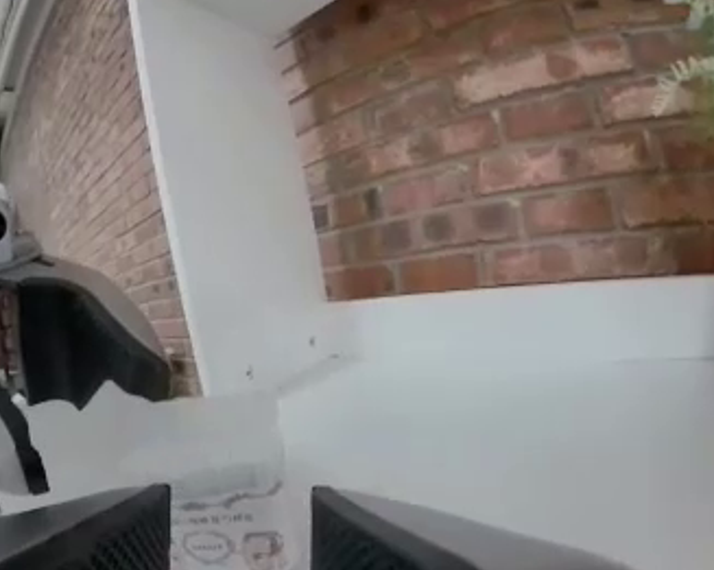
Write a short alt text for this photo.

Gripper by white shelf and brick wall

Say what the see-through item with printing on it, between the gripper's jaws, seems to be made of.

thin clear plastic

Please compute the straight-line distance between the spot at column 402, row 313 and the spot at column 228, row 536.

About 36.8 cm

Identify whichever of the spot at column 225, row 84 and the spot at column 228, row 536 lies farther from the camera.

The spot at column 225, row 84

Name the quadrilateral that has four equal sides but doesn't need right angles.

a rhombus

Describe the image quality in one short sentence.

The picture is soft and slightly blurry, so fine print is hard to read.

